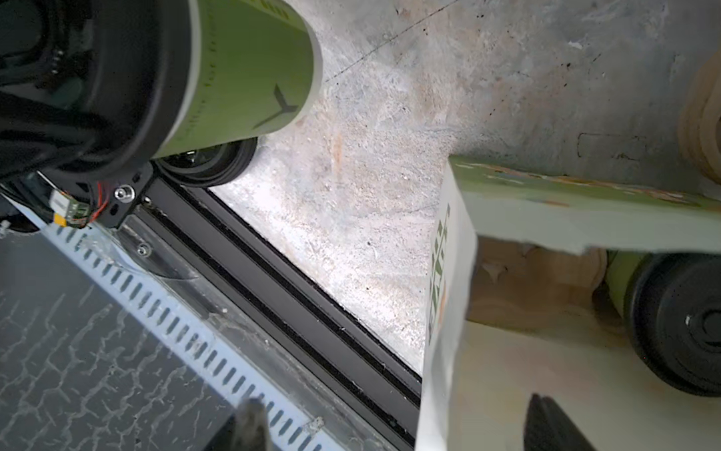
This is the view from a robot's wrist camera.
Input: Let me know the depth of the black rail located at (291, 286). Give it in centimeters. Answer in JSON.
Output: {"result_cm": 42.3}
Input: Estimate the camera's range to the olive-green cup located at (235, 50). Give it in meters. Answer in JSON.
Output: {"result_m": 0.161}
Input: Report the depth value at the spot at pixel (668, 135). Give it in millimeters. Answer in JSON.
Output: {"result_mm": 351}
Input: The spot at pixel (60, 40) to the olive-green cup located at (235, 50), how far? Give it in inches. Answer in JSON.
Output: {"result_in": 2.1}
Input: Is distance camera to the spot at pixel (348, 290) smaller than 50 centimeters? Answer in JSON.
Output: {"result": true}
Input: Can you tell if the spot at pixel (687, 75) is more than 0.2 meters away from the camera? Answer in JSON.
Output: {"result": true}
